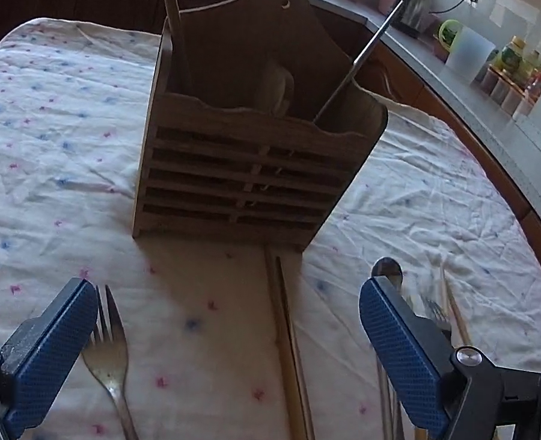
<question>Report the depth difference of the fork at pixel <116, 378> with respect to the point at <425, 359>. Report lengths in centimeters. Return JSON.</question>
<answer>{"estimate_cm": 10.3}</answer>
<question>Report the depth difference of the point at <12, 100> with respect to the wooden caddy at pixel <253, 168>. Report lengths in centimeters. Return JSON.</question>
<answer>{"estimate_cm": 6.4}</answer>
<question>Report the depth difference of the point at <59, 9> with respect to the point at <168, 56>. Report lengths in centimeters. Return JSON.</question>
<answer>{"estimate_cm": 77.3}</answer>
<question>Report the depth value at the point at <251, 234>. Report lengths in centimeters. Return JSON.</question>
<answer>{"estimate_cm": 27.8}</answer>
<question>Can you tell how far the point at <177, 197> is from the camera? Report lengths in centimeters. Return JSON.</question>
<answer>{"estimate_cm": 23.5}</answer>
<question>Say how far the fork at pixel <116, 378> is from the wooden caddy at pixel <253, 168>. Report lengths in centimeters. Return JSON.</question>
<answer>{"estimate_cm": 15.0}</answer>
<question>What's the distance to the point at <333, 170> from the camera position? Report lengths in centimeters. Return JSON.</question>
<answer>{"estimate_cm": 24.4}</answer>
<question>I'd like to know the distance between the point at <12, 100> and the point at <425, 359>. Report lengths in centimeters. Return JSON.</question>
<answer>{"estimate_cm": 39.5}</answer>
